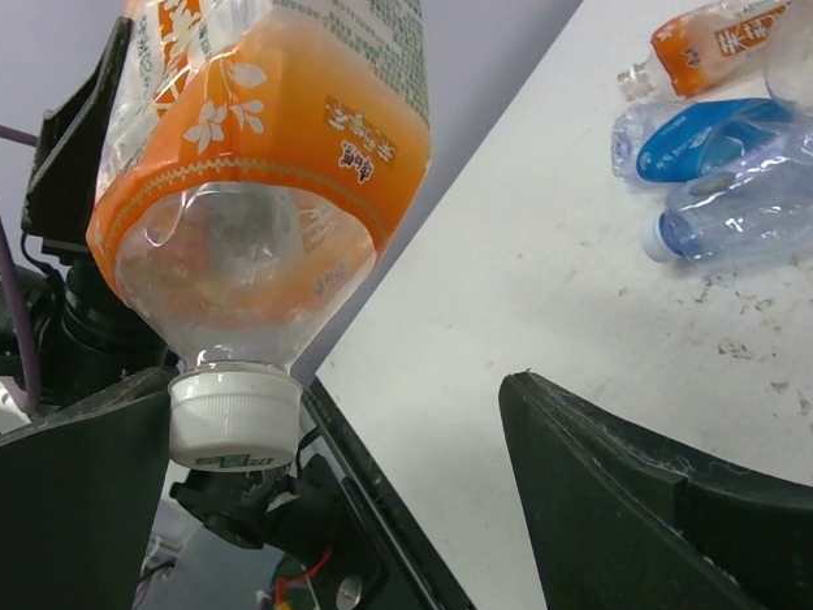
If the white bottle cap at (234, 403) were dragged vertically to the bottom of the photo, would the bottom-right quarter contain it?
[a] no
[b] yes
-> [a] no
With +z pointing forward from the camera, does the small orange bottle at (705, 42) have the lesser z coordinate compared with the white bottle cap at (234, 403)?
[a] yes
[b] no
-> [b] no
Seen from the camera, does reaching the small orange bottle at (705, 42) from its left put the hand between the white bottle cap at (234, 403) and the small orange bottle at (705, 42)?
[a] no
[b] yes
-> [b] yes
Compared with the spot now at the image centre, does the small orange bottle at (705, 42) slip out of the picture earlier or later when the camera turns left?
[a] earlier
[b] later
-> [a] earlier
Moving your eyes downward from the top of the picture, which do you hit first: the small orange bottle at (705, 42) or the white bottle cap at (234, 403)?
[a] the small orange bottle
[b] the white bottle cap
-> [a] the small orange bottle
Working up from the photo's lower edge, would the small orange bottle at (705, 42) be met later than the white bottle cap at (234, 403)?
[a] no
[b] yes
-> [b] yes
